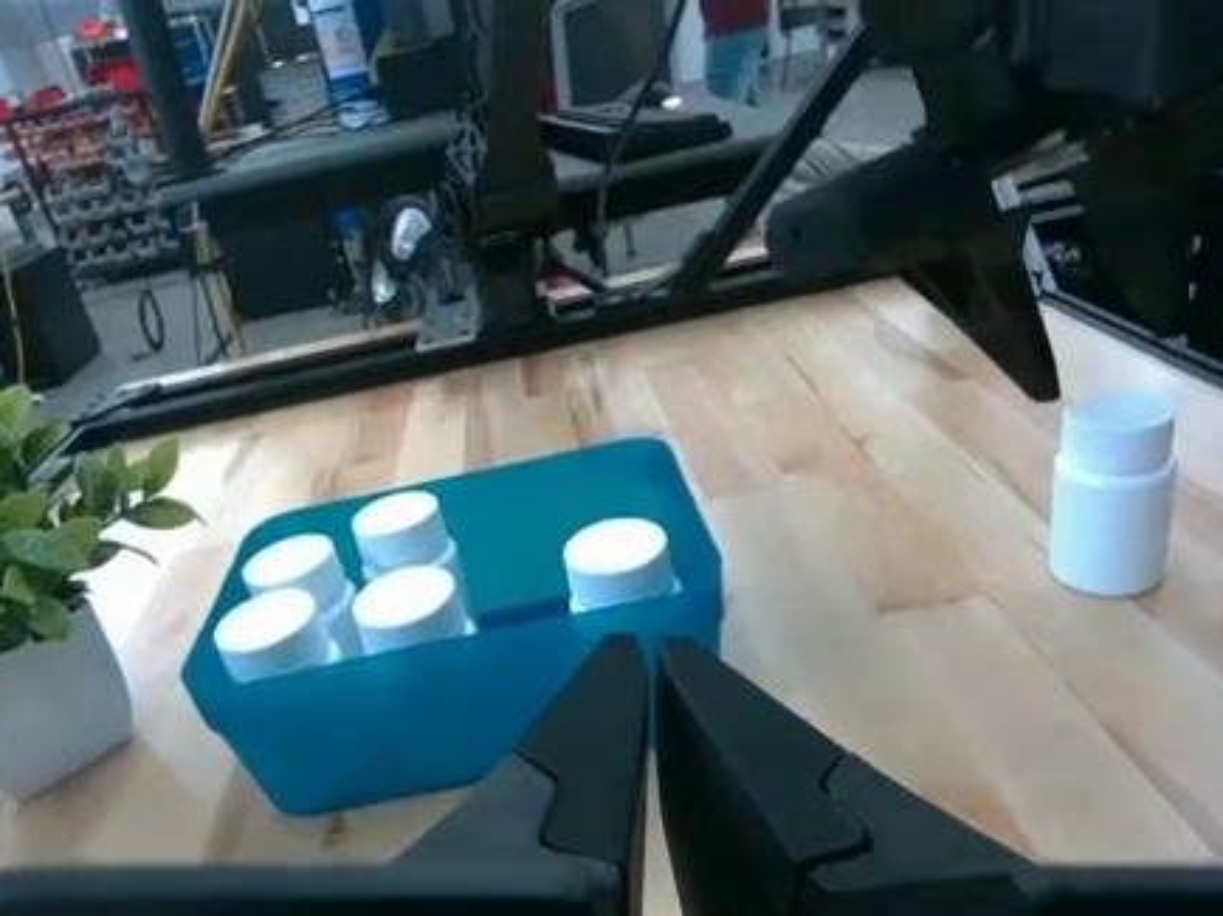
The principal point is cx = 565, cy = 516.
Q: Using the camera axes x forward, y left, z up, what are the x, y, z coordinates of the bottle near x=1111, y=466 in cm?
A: (33.0, -19.9, 1.8)
